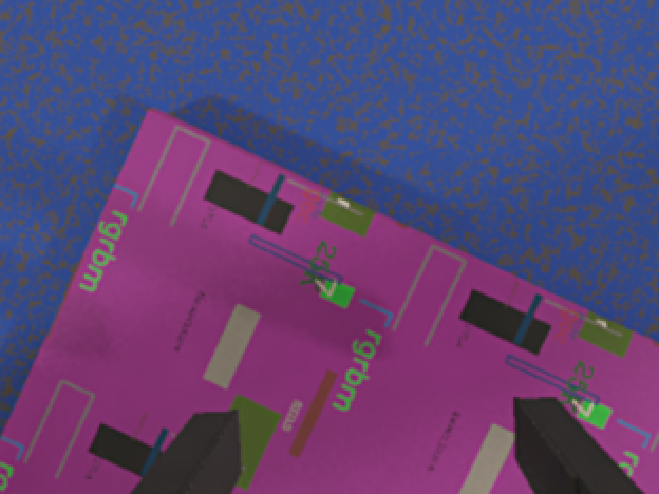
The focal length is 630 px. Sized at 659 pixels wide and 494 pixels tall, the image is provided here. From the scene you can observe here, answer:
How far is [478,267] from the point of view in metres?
0.163

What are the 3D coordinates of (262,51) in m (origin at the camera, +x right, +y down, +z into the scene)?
(-0.019, -0.055, 0.180)

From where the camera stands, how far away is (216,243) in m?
0.172

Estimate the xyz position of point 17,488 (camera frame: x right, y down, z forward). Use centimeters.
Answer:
(-8.4, 6.6, 18.0)

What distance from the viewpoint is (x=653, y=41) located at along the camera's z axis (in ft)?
0.544

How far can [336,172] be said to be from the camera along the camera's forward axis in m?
0.178

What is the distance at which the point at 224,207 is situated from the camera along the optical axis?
0.171 m

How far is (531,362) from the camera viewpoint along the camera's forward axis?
16.1 cm

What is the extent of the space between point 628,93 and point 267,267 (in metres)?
0.111

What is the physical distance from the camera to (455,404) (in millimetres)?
164

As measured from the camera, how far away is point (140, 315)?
175 mm

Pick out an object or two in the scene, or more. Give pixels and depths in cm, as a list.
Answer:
- book (353, 423): 16.8 cm
